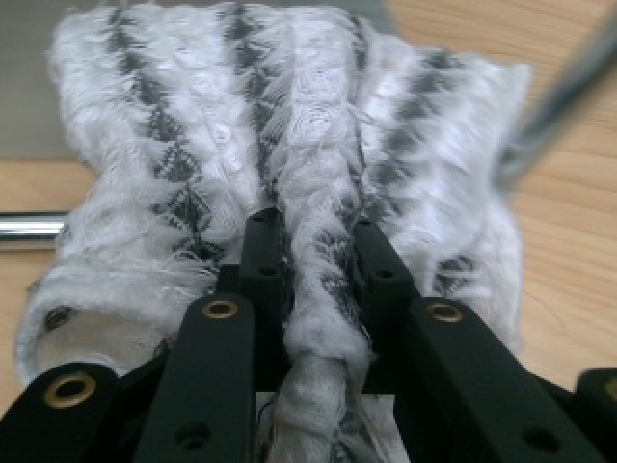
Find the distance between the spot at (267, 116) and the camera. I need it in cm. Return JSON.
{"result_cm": 9.8}

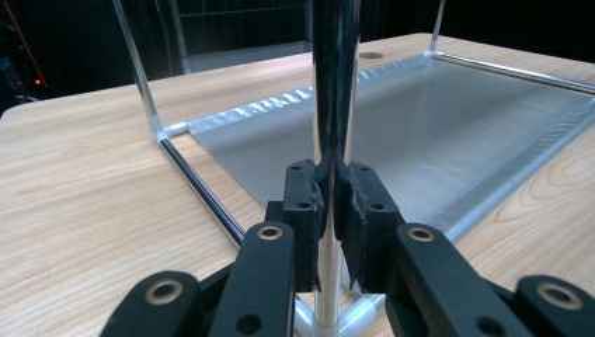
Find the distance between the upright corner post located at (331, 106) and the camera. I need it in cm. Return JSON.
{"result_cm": 7.7}

